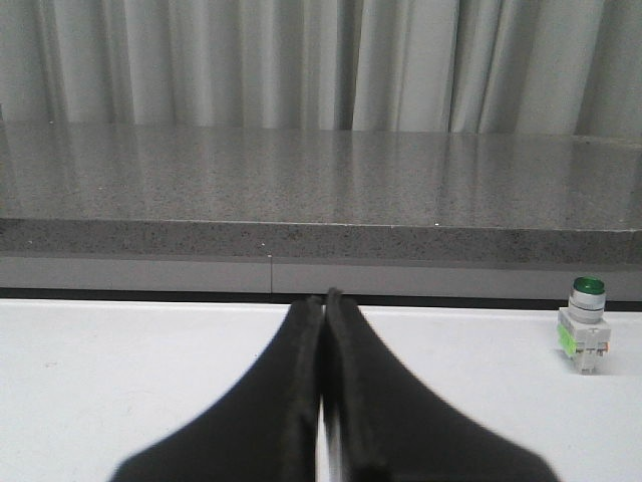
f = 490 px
[request] Calculate the distance from point (586, 58) to point (213, 22).
Options: 112.3 centimeters | 79.2 centimeters
[reply] 79.2 centimeters
[request] Estimate depth: point (35, 280).
Options: 26.3 centimeters | 54.6 centimeters
[reply] 54.6 centimeters
[request] what depth is point (324, 125) at
Options: 196.3 centimeters | 109.9 centimeters | 350.5 centimeters | 61.6 centimeters
[reply] 109.9 centimeters
[request] need distance point (167, 77) to point (35, 280)
Options: 133.5 centimeters | 272.0 centimeters | 65.5 centimeters
[reply] 65.5 centimeters
[request] Distance of point (586, 58) from the lens?
Options: 224.7 centimeters | 49.8 centimeters | 105.8 centimeters | 23.4 centimeters
[reply] 105.8 centimeters
[request] Of the two, point (596, 421) and point (213, 22), which is closest to the camera?
Options: point (213, 22) | point (596, 421)
[reply] point (596, 421)
[request] Which one is closer to the lens, point (526, 413) or point (167, 77), in this image?
Options: point (526, 413) | point (167, 77)
[reply] point (526, 413)
